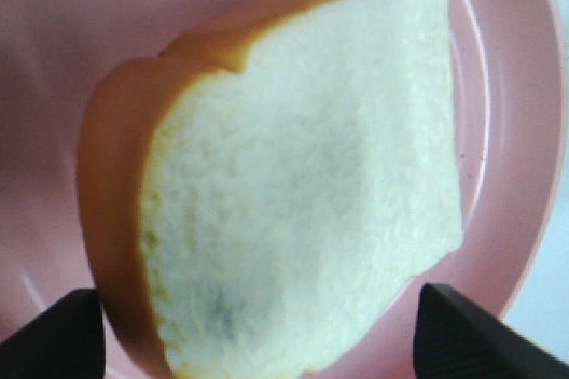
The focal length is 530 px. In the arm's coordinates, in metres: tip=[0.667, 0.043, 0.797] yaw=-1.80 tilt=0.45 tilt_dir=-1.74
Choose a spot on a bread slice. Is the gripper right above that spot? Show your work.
Bread slice: pixel (268, 183)
Going straight down, the gripper lands at: (179, 231)
Offset right in the image ~ 0.004 m
Offset up in the image ~ 0.032 m
Image right, in the arm's axes = (cos(yaw), sin(yaw)) = (cos(-1.80), sin(-1.80)) = (-0.227, -0.974)
Image up, in the arm's axes = (-sin(yaw), cos(yaw)) = (0.974, -0.227)
Move = offset right * image right + offset up * image up = 0.004 * (-0.227, -0.974) + 0.032 * (0.974, -0.227) = (0.030, -0.011) m
Target = tip + move = (0.667, 0.043) + (0.030, -0.011) = (0.697, 0.032) m
Length of the move = sqrt(0.030**2 + (-0.011)**2) = 0.032 m
Lined up (within 0.02 m)? 0.032 >= 0.02, so no
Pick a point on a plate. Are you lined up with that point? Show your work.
Plate: pixel (41, 19)
Going straight down, the gripper lands at: (179, 231)
Offset right in the image ~ -0.034 m
Offset up in the image ~ 0.063 m
Image right, in the arm's axes = (cos(yaw), sin(yaw)) = (cos(-1.80), sin(-1.80)) = (-0.227, -0.974)
Image up, in the arm's axes = (-sin(yaw), cos(yaw)) = (0.974, -0.227)
Move = offset right * image right + offset up * image up = -0.034 * (-0.227, -0.974) + 0.063 * (0.974, -0.227) = (0.069, 0.019) m
Target = tip + move = (0.667, 0.043) + (0.069, 0.019) = (0.736, 0.062) m
Length of the move = sqrt(0.069**2 + 0.019**2) = 0.072 m
Lined up (within 0.02 m)? 0.072 >= 0.02, so no
